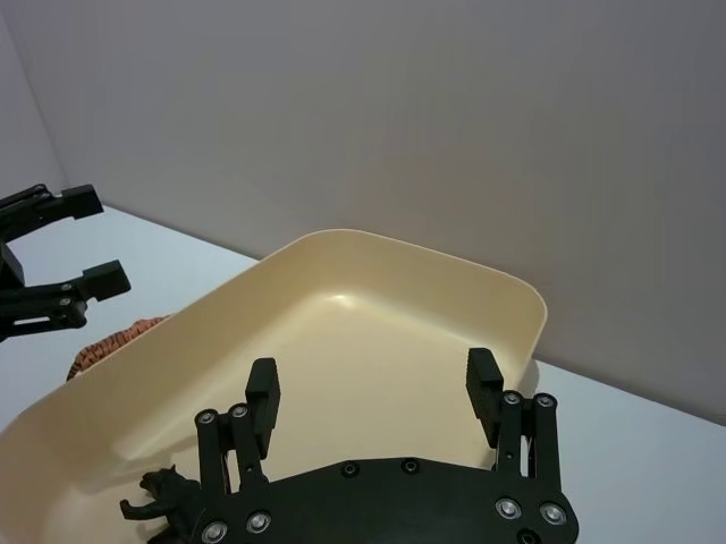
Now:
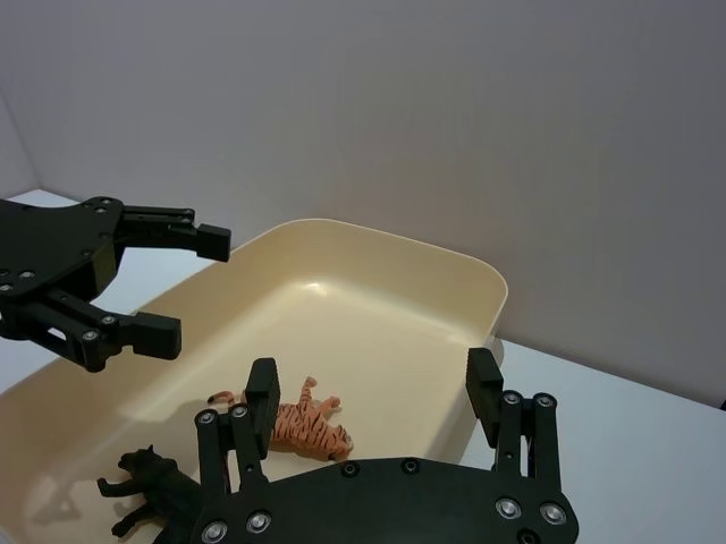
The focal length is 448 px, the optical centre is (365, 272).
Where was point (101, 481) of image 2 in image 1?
[124, 502]
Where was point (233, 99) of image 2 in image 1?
[259, 106]
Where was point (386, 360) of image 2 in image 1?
[414, 379]
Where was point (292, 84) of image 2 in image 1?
[320, 91]
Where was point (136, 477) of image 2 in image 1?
[159, 499]
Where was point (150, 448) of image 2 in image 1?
[173, 467]
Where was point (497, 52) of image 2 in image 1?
[541, 59]
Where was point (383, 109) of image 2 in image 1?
[416, 117]
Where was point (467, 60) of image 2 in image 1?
[508, 67]
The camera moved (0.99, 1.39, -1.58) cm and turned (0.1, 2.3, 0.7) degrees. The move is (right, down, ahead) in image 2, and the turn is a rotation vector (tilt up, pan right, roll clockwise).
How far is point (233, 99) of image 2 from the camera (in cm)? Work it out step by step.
In image 1: (259, 106)
Lens distortion: small
Without the rotation = (259, 106) rotated by (-0.1, -2.3, -0.7) degrees = (238, 107)
Disparity in y = 107 − 99 = 8 px, too small to triangulate
Estimated depth ≈ 46.2 cm
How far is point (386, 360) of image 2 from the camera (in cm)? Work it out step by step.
In image 1: (414, 379)
Lens distortion: small
Without the rotation = (414, 379) rotated by (-0.1, -2.3, -0.7) degrees = (397, 379)
Disparity in y = 379 − 360 = 19 px
Pixels from centre = 379 − 272 = 107 px
Depth = (focal length × move down − pixels from centre × move ahead) ÷ disparity = (448 × 1.39 − 107 × (-1.58)) ÷ 19 = (622.72 − (-169.06)) ÷ 19 = 791.78 ÷ 19 = 41.7 cm
